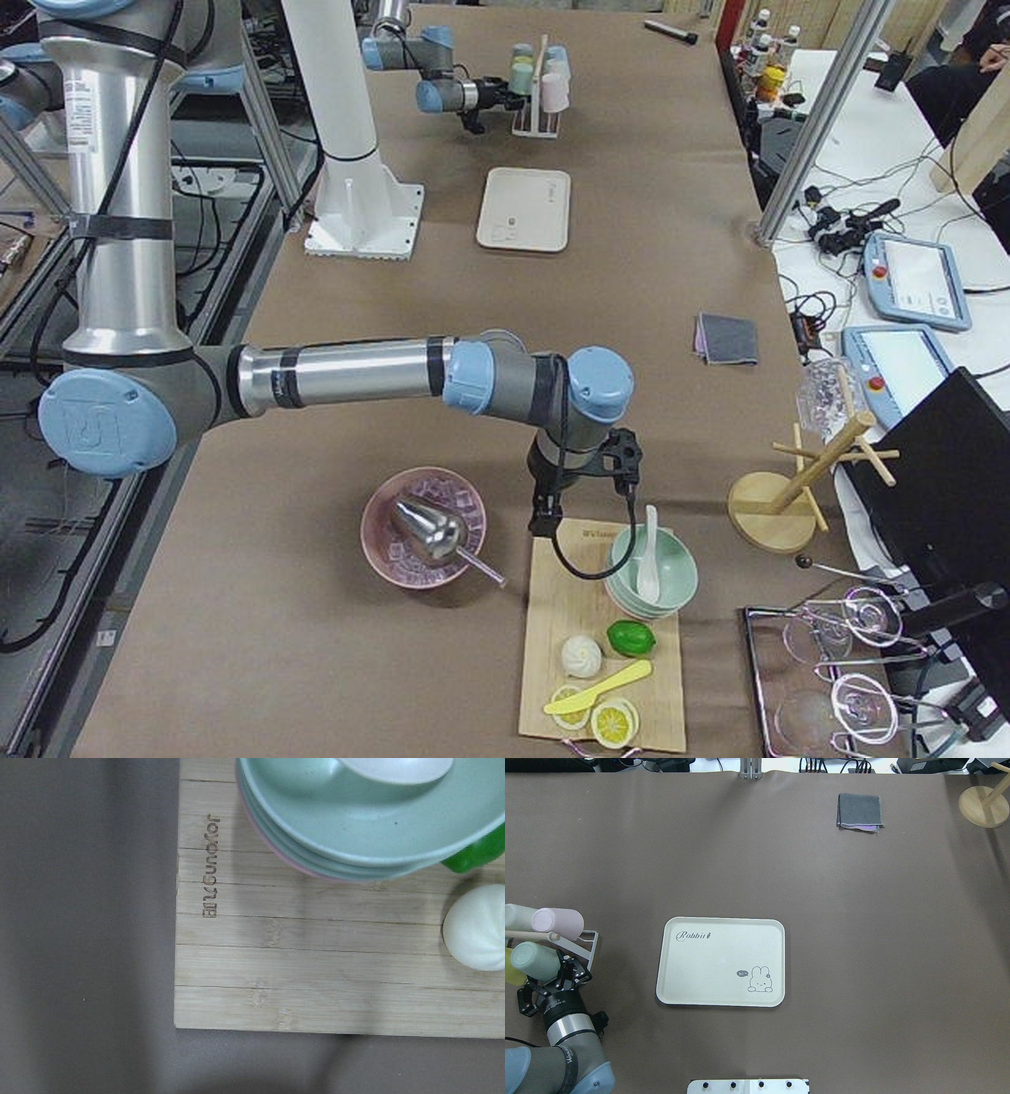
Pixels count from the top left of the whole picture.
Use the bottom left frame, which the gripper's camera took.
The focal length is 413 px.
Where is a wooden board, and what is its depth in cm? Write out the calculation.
Pixel: (290, 960)
Opposite edges: (177, 892), (454, 899)
Size in the image = sqrt((454 - 177)**2 + (899 - 892)**2) = 277 px
Physical size ~ 20.0 cm
Depth = focal length * physical size / size in the image = 413 * 20.0 / 277 = 29.8 cm
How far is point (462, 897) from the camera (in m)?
0.288
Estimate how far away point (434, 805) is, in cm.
21.9
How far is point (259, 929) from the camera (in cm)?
30.0
